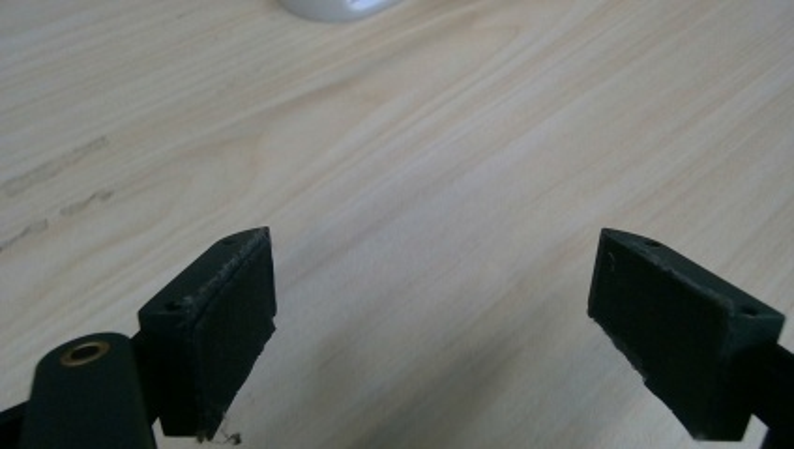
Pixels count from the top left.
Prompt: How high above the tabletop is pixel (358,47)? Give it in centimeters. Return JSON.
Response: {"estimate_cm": 0.0}

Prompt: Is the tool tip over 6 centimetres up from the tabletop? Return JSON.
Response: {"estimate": false}

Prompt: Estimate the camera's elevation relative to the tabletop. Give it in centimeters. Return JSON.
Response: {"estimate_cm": 13.0}

